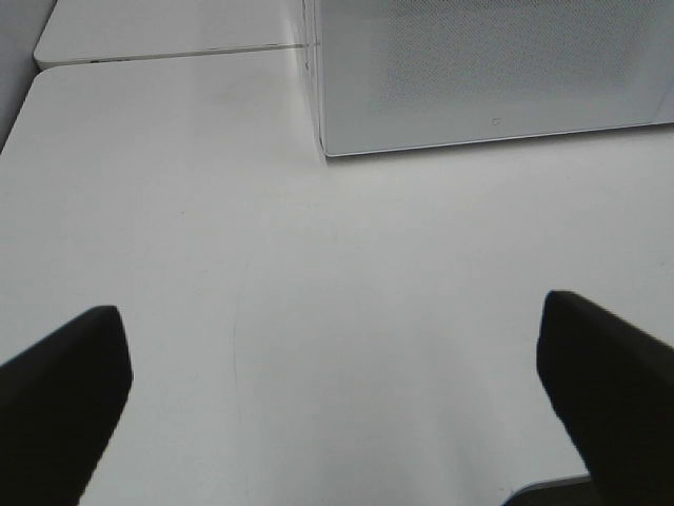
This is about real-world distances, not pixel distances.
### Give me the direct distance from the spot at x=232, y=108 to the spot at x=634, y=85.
16.8in

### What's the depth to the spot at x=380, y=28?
17.1in

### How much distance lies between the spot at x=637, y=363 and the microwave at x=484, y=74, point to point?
17.1in

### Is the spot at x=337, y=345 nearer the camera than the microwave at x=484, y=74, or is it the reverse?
the spot at x=337, y=345

